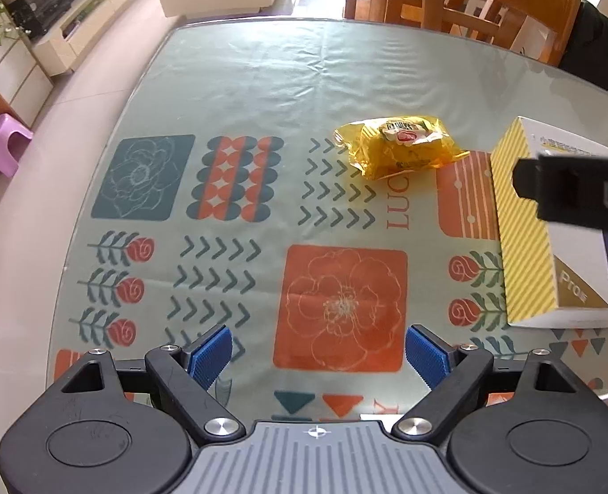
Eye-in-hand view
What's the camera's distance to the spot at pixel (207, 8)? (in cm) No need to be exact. About 138cm
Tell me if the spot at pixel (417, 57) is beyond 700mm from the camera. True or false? False
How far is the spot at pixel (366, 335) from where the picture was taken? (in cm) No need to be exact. About 22cm
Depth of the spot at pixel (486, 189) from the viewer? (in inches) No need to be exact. About 10in
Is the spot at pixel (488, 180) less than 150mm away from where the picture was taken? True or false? False
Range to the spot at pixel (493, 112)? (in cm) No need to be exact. About 30cm
